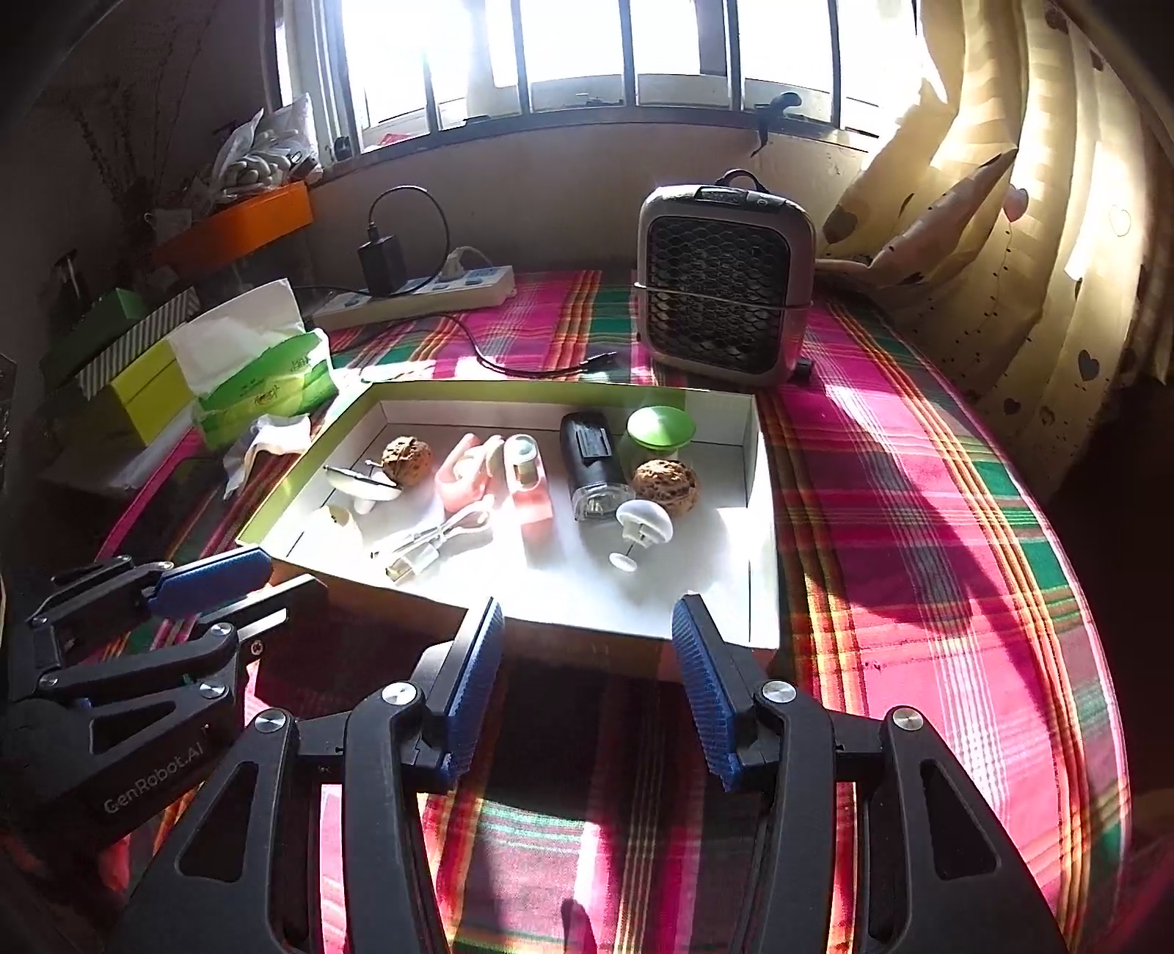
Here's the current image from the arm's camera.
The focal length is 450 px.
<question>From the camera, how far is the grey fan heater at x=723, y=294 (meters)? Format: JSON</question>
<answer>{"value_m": 0.254}</answer>
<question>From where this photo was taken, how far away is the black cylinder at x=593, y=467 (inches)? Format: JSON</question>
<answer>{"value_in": 8.4}</answer>
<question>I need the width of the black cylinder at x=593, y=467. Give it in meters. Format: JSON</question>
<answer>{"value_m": 0.025}</answer>
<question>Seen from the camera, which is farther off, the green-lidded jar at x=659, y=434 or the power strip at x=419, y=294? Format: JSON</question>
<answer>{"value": "power strip"}</answer>
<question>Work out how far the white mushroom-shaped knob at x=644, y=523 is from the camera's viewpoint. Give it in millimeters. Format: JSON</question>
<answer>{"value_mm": 188}</answer>
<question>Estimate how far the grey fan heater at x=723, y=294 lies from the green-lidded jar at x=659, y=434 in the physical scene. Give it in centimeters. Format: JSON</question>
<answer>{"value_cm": 11.7}</answer>
